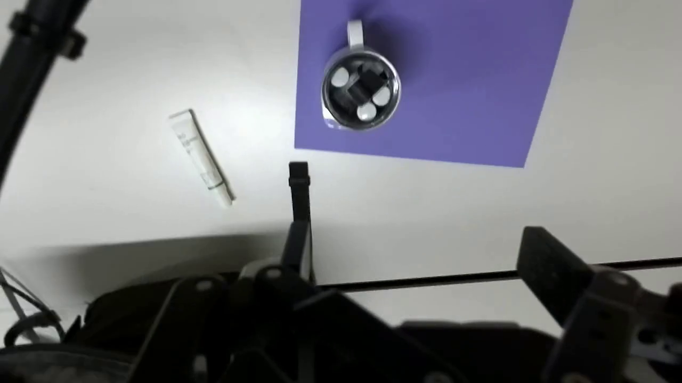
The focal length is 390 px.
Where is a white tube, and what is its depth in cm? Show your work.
Position in the image: (183, 124)
Endpoints: (178, 113), (221, 205)
Size in pixels = √((221 - 178)² + (205 - 113)²) = 102 px
Real size ≈ 13.6 cm
Distance = focal length × real size / size in pixels = 390 × 13.6 / 102 = 52.0 cm
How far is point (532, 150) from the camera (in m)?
0.555
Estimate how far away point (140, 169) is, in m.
0.550
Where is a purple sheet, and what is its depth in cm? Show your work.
Position in the image: (470, 48)
Endpoints: (298, 71), (549, 83)
Size in pixels = √((549 - 298)² + (83 - 71)²) = 251 px
Real size ≈ 32.8 cm
Distance = focal length × real size / size in pixels = 390 × 32.8 / 251 = 51.0 cm
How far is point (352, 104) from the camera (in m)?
0.430
